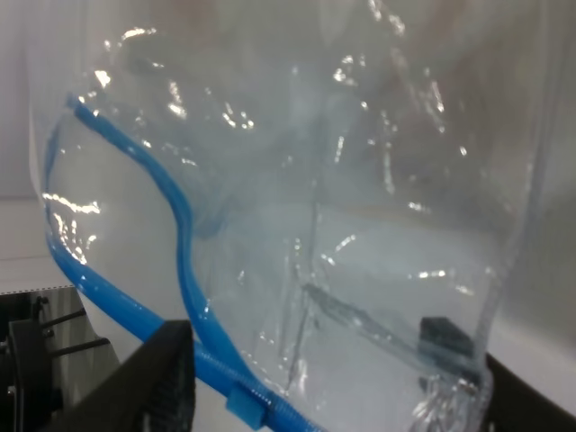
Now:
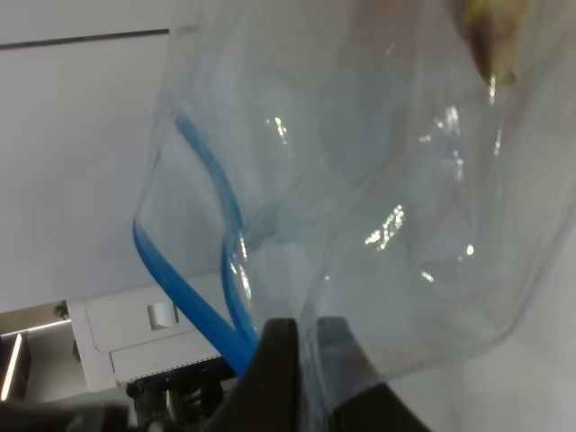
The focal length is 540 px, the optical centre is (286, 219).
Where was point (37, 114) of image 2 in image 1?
out of view
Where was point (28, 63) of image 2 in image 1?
out of view
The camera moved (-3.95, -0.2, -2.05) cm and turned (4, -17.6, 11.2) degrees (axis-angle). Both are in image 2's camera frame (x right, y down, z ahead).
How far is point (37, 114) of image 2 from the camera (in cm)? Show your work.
In image 1: out of view, so can't triangulate
Estimated depth ~ 71.0 cm
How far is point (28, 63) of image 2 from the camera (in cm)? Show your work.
In image 1: out of view, so can't triangulate
Estimated depth ~ 66.4 cm
